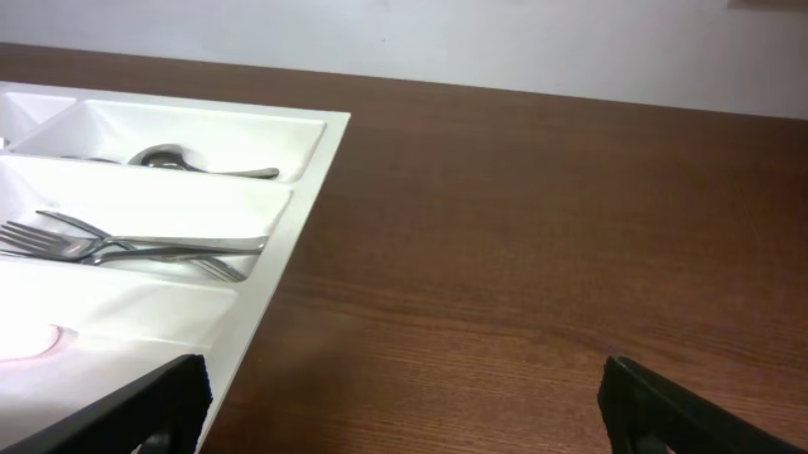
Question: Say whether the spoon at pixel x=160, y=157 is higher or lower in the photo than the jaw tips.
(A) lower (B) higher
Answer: B

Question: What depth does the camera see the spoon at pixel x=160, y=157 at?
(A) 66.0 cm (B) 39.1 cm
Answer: B

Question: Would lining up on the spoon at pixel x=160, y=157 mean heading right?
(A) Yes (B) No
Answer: B

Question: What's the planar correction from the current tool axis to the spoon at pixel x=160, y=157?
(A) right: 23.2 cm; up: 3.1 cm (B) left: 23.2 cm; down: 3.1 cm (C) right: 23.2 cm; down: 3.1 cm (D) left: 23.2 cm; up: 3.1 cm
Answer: B

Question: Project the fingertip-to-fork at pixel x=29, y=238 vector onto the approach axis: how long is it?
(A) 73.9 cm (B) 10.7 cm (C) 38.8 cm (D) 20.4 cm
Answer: D

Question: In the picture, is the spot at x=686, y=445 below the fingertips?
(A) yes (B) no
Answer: A

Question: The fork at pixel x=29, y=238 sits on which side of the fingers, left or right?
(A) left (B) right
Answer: A

